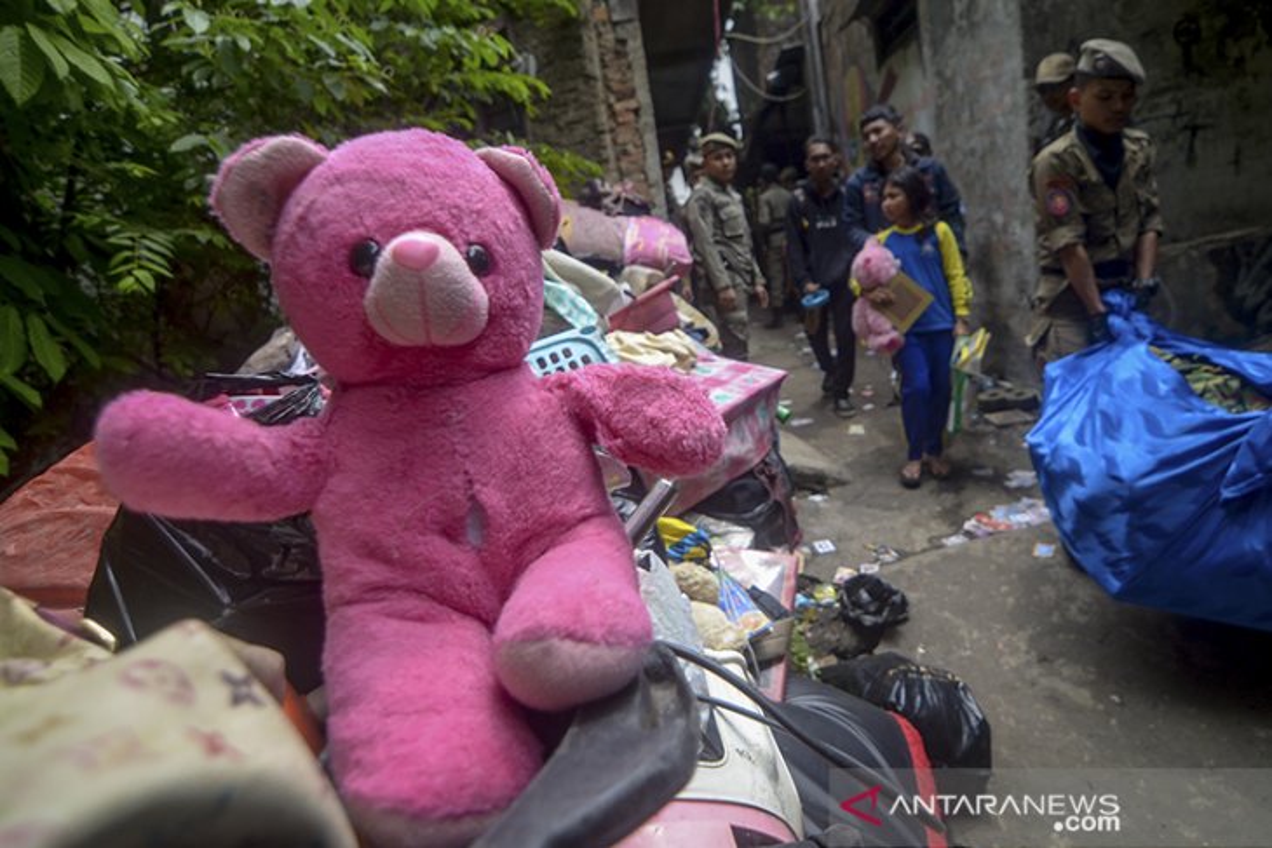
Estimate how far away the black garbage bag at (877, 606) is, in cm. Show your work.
Edges: (848, 576), (893, 632)
Real span ≈ 27.0 cm
Span in the image = √((893 − 848)² + (632 − 576)²) = 72 px
Focal length ≈ 730 px
Distance from the camera = focal length × real span ÷ span in the image = 730 × 27.0 ÷ 72 = 273.8 cm
